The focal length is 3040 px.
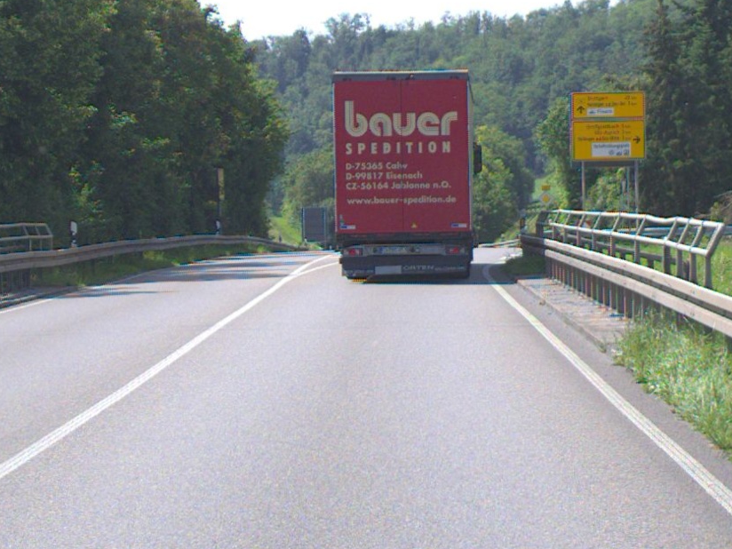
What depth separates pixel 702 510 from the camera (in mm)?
15108

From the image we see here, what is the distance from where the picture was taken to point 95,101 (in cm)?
7318

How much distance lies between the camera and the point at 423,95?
56206 mm

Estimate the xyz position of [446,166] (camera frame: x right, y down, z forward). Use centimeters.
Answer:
(149, -198, 5627)

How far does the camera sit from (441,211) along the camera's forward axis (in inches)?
2218

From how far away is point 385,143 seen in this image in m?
56.3

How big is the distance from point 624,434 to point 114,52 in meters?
48.8

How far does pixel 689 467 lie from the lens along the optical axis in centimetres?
1748

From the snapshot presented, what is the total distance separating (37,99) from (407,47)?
13206 millimetres

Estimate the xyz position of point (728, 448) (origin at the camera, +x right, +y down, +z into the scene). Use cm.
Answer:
(225, 107, 1894)

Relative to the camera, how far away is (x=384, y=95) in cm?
5625

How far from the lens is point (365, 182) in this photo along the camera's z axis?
184 ft

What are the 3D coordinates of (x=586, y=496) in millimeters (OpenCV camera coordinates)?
(1141, 1139, 15761)

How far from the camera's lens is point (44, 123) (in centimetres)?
6709
